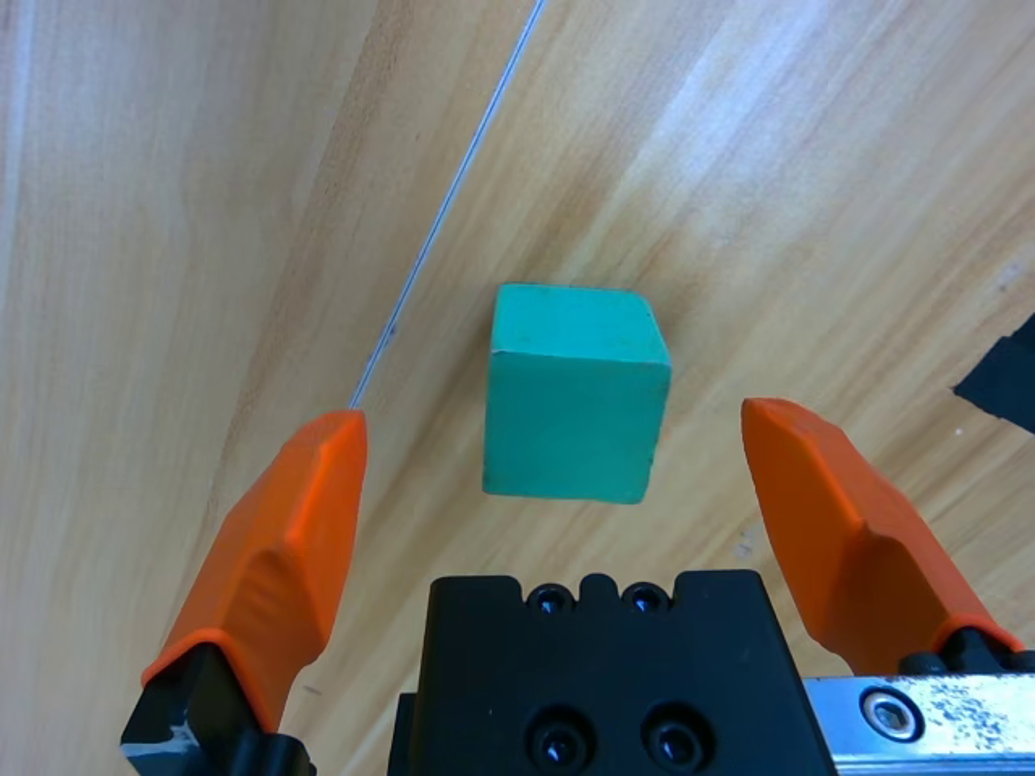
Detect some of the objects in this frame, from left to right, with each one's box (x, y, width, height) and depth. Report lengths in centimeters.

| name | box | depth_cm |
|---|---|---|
| green cube | [484, 285, 187, 218] | 14.1 |
| black tape piece | [954, 315, 81, 118] | 18.5 |

